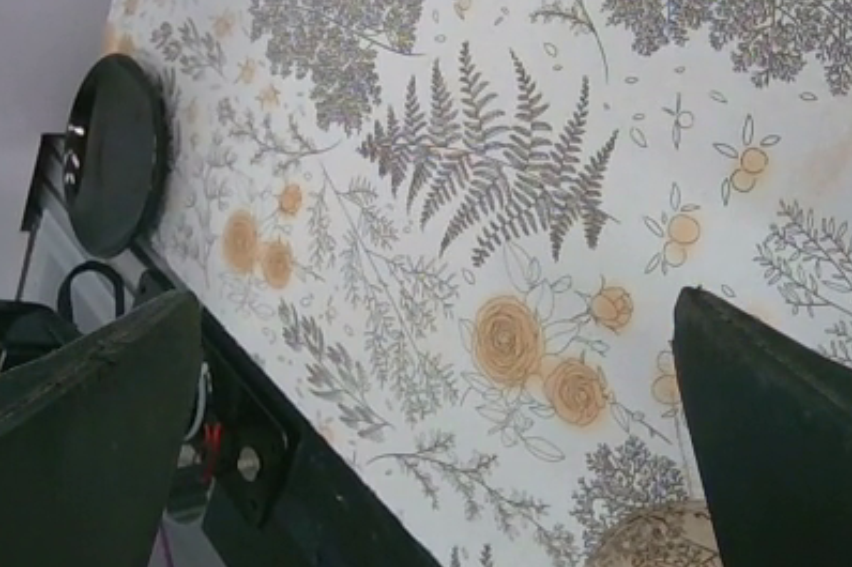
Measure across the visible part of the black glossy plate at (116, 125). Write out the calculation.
Physical size ≈ 14.7 cm
Edge pixels: (115, 54), (115, 255)
Apparent size = 255 − 54 = 201 px
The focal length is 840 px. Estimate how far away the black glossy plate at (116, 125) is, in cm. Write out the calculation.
Depth = focal length × physical size / apparent size = 840 × 14.7 / 201 = 61.4 cm
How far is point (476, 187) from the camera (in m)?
0.388
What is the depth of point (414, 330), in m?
0.412
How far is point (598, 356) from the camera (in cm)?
34.0
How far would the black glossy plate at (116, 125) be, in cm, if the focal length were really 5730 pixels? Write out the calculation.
Depth = focal length × physical size / apparent size = 5730 × 14.7 / 201 = 419.1 cm
